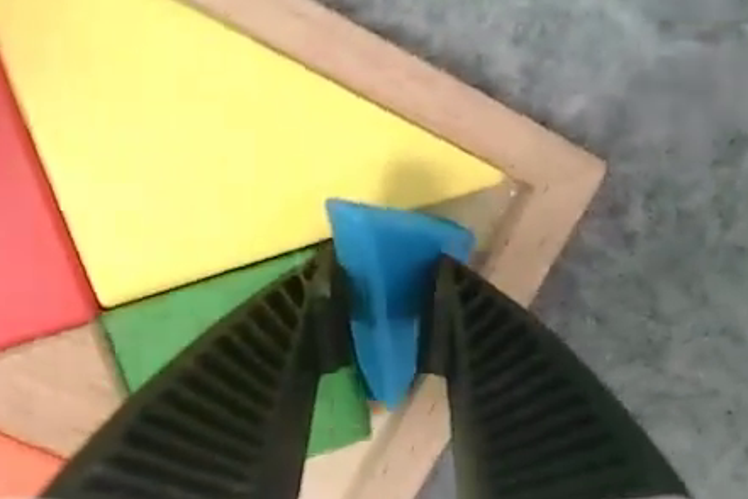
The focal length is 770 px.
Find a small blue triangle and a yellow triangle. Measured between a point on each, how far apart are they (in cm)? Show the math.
Small blue triangle: at (389, 248), depth: about 11.6 cm
Yellow triangle: at (194, 148), depth: about 12.2 cm
Offset in the image plane: about 3.5 cm
Depth offset = 12.2 - 11.6 = 0.6 cm
Total distance = sqrt(offset in the image plane^2 + depth offset^2) = sqrt(3.5^2 + 0.6^2) = 3.6 cm
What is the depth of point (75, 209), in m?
0.124
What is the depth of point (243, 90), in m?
0.121
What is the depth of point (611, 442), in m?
0.087
